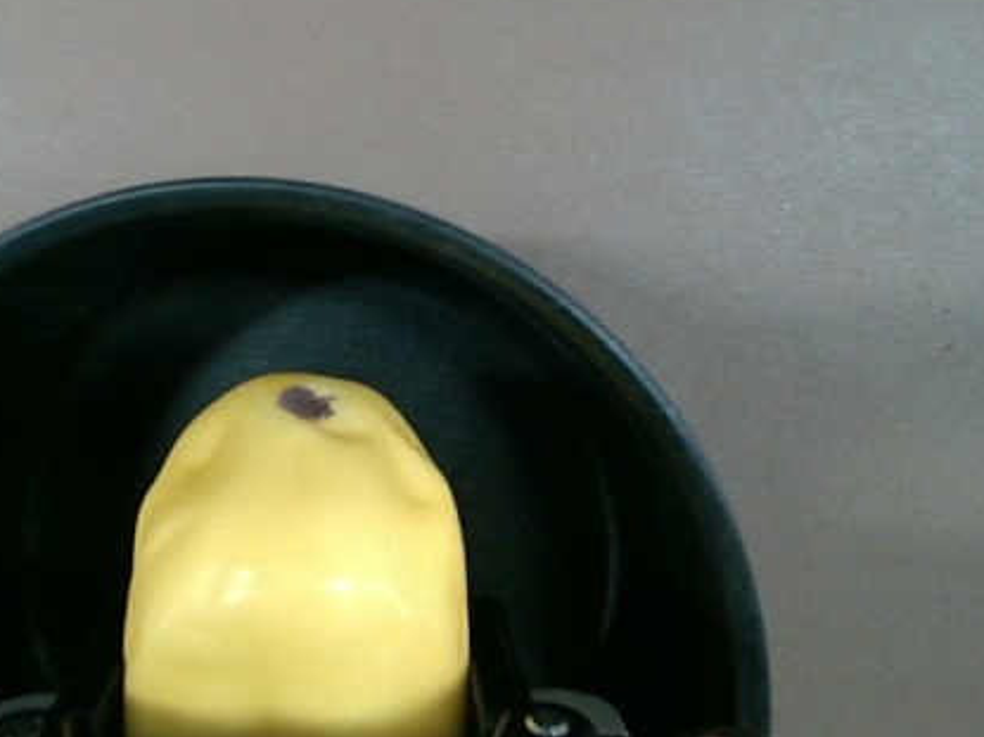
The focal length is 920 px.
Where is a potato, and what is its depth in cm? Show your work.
Location: (295, 629)
Endpoints: (124, 623), (468, 623)
Apparent span = 468 − 124 = 344 px
Physical span ≈ 4.8 cm
Distance from the camera = focal length × physical span ÷ apparent span = 920 × 4.8 ÷ 344 = 12.8 cm
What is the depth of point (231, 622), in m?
0.117
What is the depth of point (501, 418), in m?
0.217
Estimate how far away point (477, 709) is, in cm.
12.2
